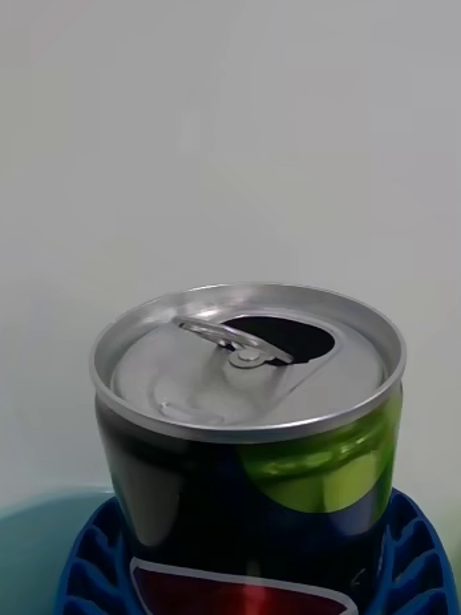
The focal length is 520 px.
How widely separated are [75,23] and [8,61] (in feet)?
0.11

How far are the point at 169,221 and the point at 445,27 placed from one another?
167 mm

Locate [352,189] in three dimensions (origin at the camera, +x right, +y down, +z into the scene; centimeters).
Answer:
(6.3, -6.1, 26.7)

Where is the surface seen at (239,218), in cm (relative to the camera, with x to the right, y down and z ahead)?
(0.5, -4.4, 26.1)

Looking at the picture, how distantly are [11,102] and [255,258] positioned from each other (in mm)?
129

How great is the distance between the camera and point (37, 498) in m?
0.27

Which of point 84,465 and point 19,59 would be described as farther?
point 84,465

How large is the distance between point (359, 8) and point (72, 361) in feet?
0.72

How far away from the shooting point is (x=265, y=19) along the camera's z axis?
0.795ft

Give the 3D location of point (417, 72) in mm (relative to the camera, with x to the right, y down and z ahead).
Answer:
(94, -118, 259)

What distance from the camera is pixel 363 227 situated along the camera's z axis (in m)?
0.27

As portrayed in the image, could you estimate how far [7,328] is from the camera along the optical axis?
257 mm

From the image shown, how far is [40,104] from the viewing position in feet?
0.77

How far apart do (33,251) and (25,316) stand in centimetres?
3.2

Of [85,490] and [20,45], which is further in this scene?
[85,490]

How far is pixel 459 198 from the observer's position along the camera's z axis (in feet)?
0.92

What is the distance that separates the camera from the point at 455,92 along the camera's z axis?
26.4 cm

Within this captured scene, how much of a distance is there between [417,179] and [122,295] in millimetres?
164

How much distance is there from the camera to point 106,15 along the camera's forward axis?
23.2 cm

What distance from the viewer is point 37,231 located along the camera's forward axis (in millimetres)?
248

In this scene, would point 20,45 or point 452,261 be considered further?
point 452,261
